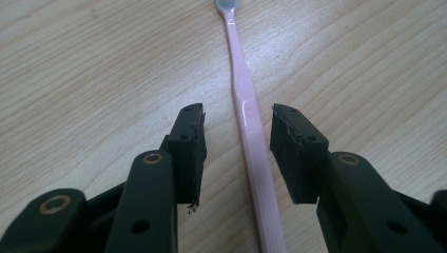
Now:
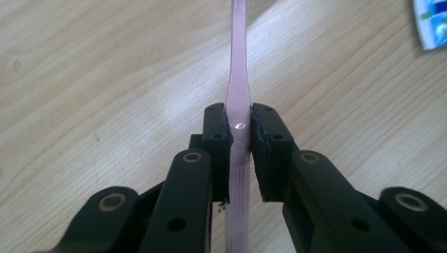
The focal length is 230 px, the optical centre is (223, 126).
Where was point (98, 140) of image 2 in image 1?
[97, 15]
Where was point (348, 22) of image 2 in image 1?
out of view
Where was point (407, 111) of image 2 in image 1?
out of view
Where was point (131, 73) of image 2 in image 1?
out of view
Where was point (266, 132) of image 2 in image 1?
on the gripper
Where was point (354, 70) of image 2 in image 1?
out of view
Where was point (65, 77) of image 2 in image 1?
out of view
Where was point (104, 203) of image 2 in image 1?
on the gripper
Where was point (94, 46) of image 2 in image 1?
out of view
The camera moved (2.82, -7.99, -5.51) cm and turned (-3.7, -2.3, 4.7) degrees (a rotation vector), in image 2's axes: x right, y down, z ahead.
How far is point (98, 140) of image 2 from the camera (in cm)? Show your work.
Match in image 1: (97, 15)
Lens distortion: small
With the camera's turn undone = (97, 15) rotated by (3.7, 2.3, -4.7) degrees = (96, 9)
Parallax in y = 9 − 140 = -131 px
Pixels from centre = 9 − 126 = -117 px
Depth = (focal length × move down − pixels from centre × move ahead) / parallax = (230 × (-7.99) − (-117) × (-5.51)) / (-131) = (-1837.7 − 644.67) / (-131) = -2482.37 / (-131) = 18.9 cm
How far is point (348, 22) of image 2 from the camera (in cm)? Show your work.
Match in image 1: out of view, so can't triangulate
Depth by eye ≈ 20.3 cm
